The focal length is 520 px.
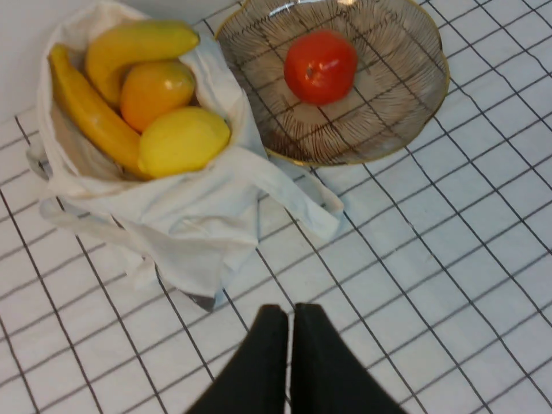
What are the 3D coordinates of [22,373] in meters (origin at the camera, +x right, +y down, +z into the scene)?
(-0.228, 0.150, 0.470)

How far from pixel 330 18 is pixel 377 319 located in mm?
354

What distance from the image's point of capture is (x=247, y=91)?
576mm

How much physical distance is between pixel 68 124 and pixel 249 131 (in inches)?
6.78

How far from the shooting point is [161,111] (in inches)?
18.88

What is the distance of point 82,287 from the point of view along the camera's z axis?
500 mm

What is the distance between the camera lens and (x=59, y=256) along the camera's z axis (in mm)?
513

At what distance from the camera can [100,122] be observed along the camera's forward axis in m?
0.496

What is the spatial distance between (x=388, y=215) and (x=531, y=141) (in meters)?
0.175

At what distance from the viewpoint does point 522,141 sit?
54.5 cm

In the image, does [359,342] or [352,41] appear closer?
[359,342]

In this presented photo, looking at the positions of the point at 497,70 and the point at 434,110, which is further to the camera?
the point at 497,70

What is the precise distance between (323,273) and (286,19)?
0.995 ft

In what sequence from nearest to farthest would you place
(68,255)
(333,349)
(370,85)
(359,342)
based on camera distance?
(333,349)
(359,342)
(68,255)
(370,85)

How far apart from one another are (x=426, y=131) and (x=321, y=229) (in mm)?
170

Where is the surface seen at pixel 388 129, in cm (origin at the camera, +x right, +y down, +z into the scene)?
(12.0, -8.2, 55.0)

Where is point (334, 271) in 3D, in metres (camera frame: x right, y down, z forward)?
(0.056, 0.062, 0.496)

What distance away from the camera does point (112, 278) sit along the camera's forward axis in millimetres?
502

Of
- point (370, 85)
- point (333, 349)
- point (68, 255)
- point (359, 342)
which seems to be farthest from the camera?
point (370, 85)

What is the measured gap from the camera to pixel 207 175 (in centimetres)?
45.0

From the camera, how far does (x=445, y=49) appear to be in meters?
0.594

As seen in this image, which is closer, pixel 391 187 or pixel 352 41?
pixel 391 187

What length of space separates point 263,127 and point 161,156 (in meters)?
0.139
